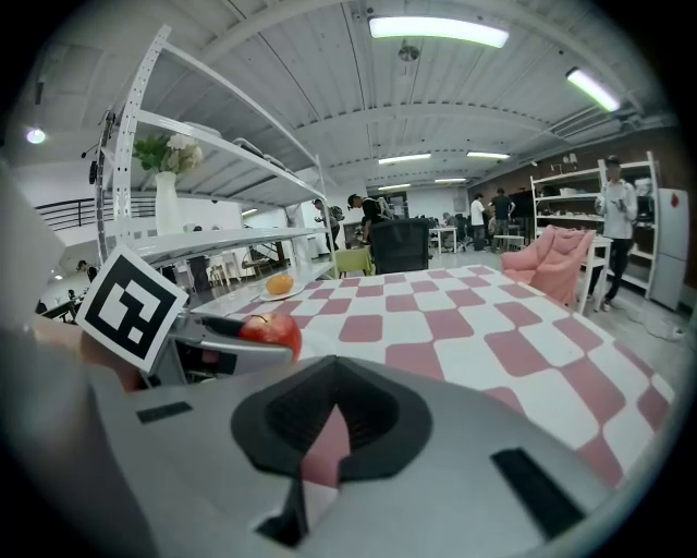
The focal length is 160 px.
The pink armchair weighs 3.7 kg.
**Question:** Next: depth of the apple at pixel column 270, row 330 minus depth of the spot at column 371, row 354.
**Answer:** Looks like -3.4 centimeters.

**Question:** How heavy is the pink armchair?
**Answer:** 3.7 kg

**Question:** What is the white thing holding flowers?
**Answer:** It is a vase on the metal shelf.

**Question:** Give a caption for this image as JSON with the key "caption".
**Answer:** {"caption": "A gripper's view over a checkered tabletop in a busy indoor workspace"}

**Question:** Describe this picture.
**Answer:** A fisheye view from a gripper shows a table with a pink and white checkered cloth, some fruit and a metal shelf, in a large workshop-like room with people in the background.

